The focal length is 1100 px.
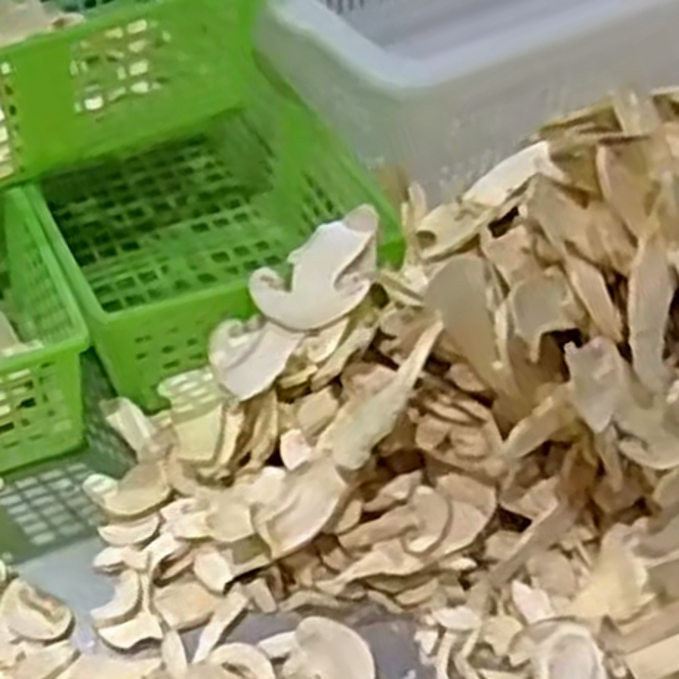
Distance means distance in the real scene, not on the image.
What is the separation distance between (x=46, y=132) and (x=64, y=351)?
0.554 ft

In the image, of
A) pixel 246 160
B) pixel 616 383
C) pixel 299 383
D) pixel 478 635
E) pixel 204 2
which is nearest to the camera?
pixel 616 383

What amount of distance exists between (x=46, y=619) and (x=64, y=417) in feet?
0.48

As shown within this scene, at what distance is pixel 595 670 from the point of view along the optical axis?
57.9cm

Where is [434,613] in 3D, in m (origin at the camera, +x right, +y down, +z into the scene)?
(0.055, 0.157, 0.627)

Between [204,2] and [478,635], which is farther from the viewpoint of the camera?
[204,2]

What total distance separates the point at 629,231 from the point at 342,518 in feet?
0.70

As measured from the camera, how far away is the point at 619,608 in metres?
0.60

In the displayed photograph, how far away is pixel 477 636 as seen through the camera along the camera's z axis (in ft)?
2.02

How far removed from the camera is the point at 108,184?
0.94 metres

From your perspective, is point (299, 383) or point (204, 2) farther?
point (204, 2)

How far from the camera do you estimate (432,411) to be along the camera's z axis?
65.0 cm

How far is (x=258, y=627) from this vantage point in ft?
2.06

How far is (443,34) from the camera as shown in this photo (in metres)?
1.19

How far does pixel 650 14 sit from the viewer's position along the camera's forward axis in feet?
3.69

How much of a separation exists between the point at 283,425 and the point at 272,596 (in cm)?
10.7

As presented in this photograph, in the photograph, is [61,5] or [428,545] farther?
[61,5]

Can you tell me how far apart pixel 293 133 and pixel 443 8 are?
0.40 meters

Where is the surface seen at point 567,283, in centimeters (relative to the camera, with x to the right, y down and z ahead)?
(11.5, -2.7, 58.8)

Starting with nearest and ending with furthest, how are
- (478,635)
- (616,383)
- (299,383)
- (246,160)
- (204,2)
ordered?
(616,383), (478,635), (299,383), (204,2), (246,160)

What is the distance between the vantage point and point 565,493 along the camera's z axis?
0.64m

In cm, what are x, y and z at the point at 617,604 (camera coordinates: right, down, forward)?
(14.9, 14.3, 59.8)

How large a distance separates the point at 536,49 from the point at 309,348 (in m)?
0.61
